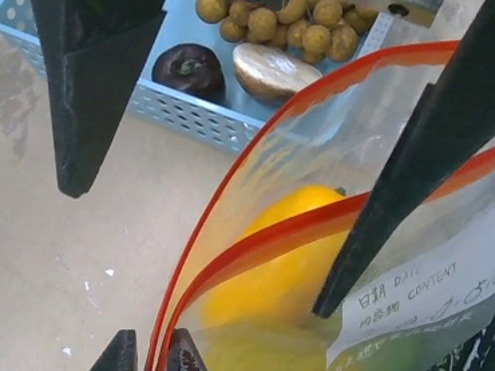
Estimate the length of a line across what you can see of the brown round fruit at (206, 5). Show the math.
Real size ≈ 2.6 cm
Edge pixels: (195, 3), (226, 10)
Apparent size = √((226 - 195)² + (10 - 3)²) = 32 px
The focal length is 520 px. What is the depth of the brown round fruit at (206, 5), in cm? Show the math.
Depth = focal length × real size / apparent size = 520 × 2.6 / 32 = 42.2 cm
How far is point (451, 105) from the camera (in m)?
0.10
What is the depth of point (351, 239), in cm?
12.8
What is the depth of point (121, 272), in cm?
42.5
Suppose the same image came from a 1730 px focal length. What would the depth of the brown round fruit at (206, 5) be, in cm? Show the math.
Depth = focal length × real size / apparent size = 1730 × 2.6 / 32 = 140.6 cm
